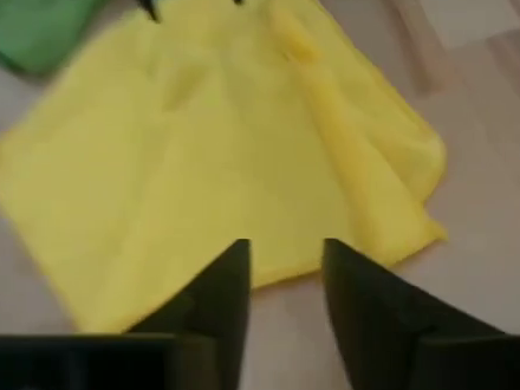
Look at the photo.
<question>how much left or right till im lined up with the yellow towel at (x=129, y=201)
Measure in inches.</question>
<answer>Left: 3.7 inches</answer>
<question>How far does the hand need to go straight ahead to be even with the yellow towel (inches)?</question>
<answer>5.2 inches</answer>
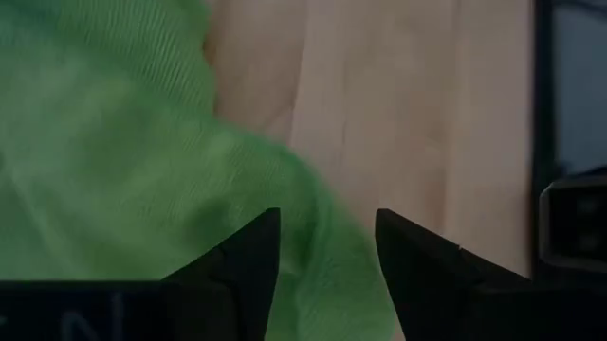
<question>how much left or right till im lined up with the green towel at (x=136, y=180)
Measure in inches.</question>
<answer>Left: 3.4 inches</answer>
<question>How far does the hand need to go straight ahead to be even with the green towel (inches)?</question>
<answer>1.2 inches</answer>
